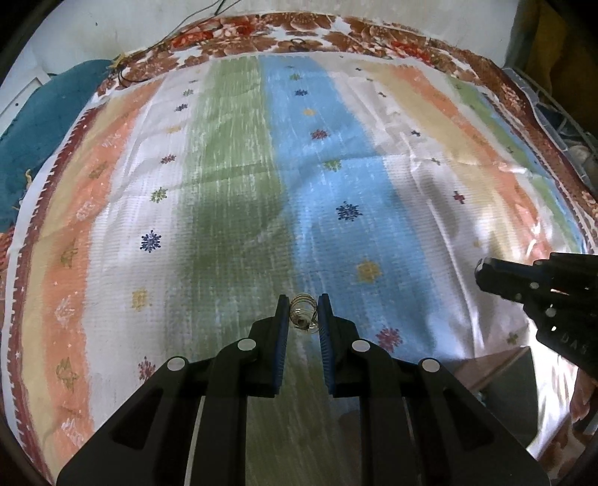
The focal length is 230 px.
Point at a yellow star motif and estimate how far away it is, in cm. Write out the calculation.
Position in the image: (368, 270)
Edge pixels: (359, 280), (376, 263)
Apparent size = √((376 - 359)² + (280 - 263)²) = 24 px
True size ≈ 2.0 cm
Depth = focal length · true size / apparent size = 230 · 2.0 / 24 = 19.2 cm
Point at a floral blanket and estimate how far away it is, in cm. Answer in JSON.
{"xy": [246, 161], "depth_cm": 23.1}
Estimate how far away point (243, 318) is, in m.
0.16
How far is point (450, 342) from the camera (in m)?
0.16
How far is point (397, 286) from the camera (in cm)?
17.9
